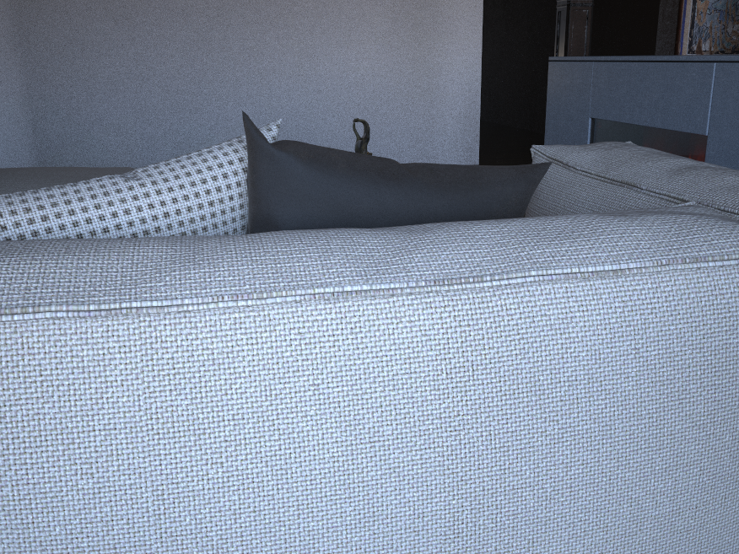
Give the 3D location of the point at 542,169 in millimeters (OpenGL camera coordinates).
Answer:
(261, 163, -1128)

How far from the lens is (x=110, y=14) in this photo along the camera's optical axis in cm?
533

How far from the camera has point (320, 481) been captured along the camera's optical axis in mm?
741

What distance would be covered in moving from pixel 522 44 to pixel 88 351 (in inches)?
349

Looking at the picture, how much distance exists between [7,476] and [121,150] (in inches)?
207

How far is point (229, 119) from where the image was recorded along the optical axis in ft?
18.6

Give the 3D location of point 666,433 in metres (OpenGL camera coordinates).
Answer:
(0.33, -0.17, -0.82)

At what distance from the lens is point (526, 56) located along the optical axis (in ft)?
28.7

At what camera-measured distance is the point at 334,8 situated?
5611 millimetres

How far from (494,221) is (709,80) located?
2.09 meters

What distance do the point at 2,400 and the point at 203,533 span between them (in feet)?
0.74

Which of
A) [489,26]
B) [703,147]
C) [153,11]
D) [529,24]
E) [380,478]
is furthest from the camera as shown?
[489,26]

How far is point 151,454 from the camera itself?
0.71 meters

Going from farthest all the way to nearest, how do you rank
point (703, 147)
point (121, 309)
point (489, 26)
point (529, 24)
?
point (489, 26) > point (529, 24) > point (703, 147) > point (121, 309)

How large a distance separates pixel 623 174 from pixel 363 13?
464 cm

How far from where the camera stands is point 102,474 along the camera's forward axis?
70 cm

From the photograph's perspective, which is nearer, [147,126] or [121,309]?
[121,309]

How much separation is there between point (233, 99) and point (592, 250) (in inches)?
203

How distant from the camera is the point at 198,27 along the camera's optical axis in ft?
17.9

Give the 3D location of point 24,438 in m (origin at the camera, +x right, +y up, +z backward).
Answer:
(-0.32, -0.15, -0.69)

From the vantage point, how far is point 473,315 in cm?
76

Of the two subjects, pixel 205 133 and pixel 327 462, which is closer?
pixel 327 462
